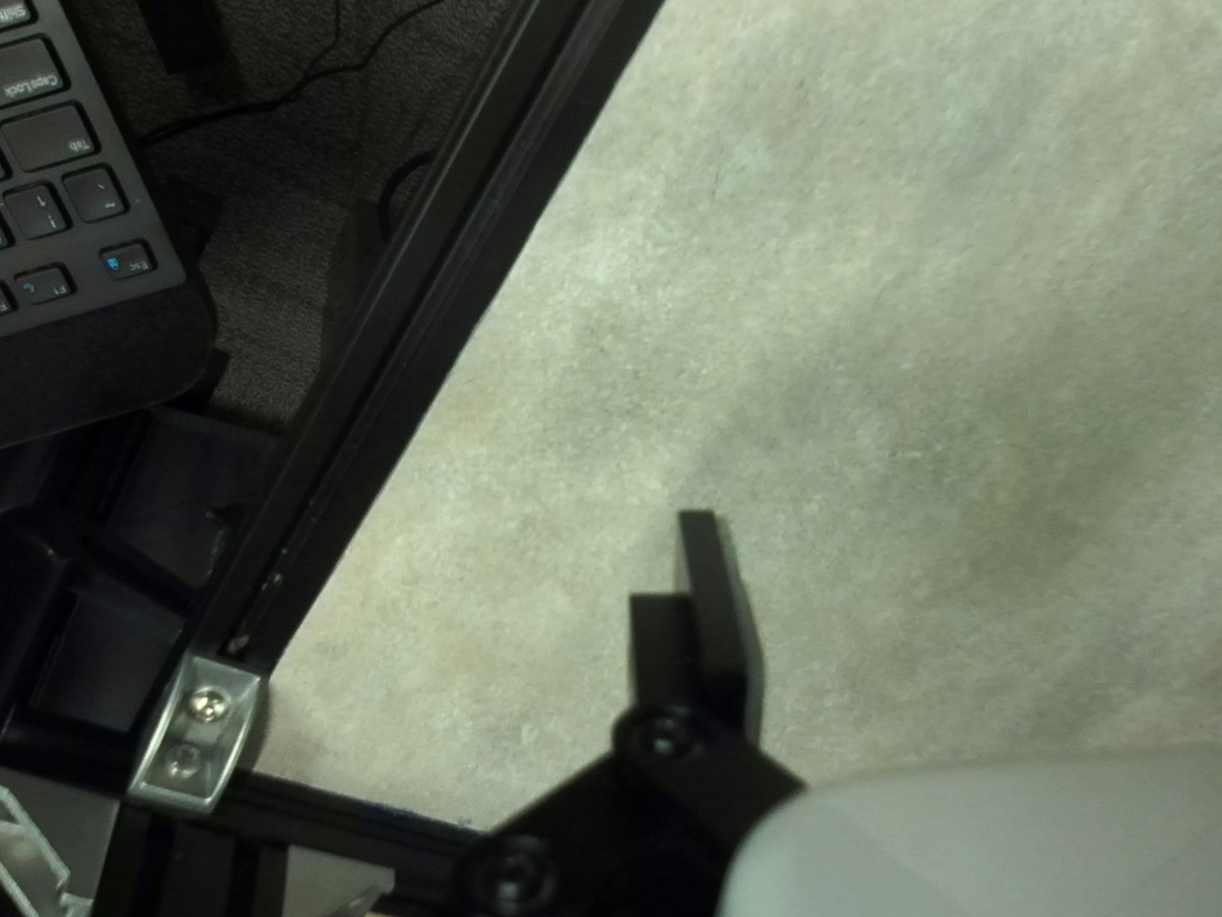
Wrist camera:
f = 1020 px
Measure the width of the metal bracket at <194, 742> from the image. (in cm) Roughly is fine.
2 cm

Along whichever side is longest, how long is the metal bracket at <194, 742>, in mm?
34 mm

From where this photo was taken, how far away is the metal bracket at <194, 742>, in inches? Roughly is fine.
9 in

